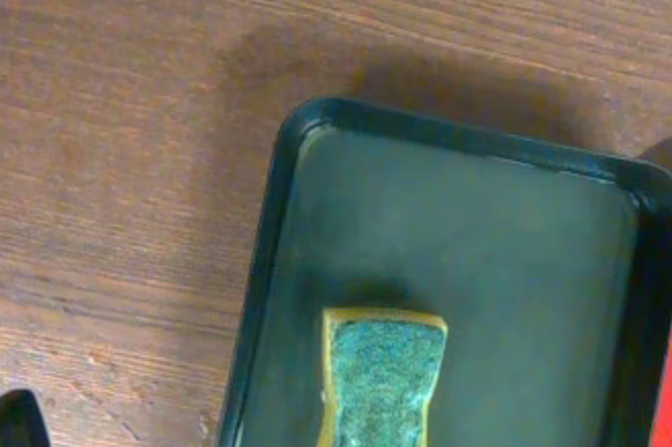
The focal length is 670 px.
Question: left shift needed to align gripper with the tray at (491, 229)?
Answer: nope

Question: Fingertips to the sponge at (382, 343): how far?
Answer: 20.4 centimeters

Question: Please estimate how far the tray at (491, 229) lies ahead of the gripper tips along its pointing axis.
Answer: 21.6 centimeters

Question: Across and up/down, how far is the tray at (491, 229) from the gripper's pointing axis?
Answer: 5.6 centimeters right; 9.0 centimeters down

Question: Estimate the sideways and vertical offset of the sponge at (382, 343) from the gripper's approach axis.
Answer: 0.2 centimeters right; 12.0 centimeters down

